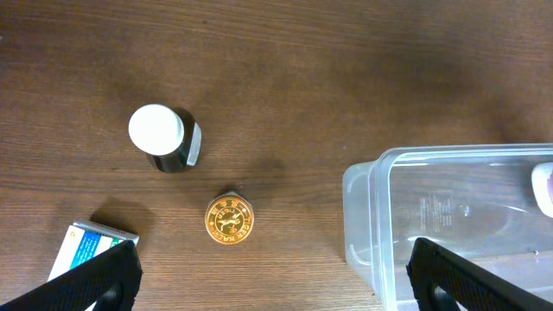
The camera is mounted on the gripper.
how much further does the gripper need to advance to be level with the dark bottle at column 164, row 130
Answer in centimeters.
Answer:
The dark bottle at column 164, row 130: 8.7 cm.
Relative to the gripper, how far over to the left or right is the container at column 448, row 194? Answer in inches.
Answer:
7.8 in to the right, more or less.
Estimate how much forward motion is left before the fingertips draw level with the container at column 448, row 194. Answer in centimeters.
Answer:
Around 19.8 cm to go.
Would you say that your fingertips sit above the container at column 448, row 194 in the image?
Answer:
No.
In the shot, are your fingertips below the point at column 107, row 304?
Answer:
No.
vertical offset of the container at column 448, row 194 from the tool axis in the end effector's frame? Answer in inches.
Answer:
Go 4.3 in down.
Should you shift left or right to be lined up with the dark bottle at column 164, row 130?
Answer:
Left, I think.
